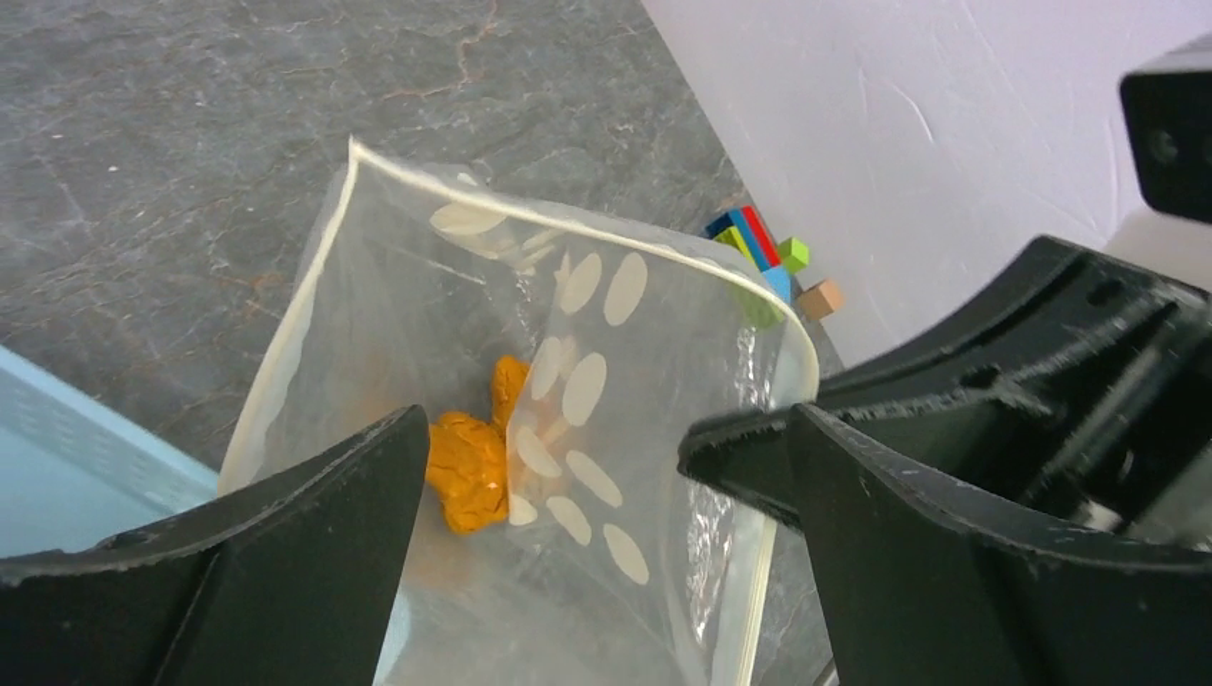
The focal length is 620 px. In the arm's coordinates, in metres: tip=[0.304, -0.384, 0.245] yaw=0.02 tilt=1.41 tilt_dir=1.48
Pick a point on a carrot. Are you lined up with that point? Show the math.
Carrot: at (469, 472)
Spot straight below the gripper: (365, 558)
Offset right in the image ≈ 0.035 m
Offset up in the image ≈ 0.040 m
Image right, in the arm's axes = (cos(yaw), sin(yaw)) = (cos(0.02), sin(0.02)) = (1.000, 0.020)
Image up, in the arm's axes = (-sin(yaw), cos(yaw)) = (-0.020, 1.000)
Move = offset right × image right + offset up × image up = 0.035 × (1.000, 0.020) + 0.040 × (-0.020, 1.000) = (0.034, 0.041) m
Target = tip + move = (0.304, -0.384) + (0.034, 0.041) = (0.338, -0.343) m
Distance to move = √(0.034² + 0.041²) = 0.053 m
Lined up (within 0.02 m)? 0.053 ≥ 0.02, so no
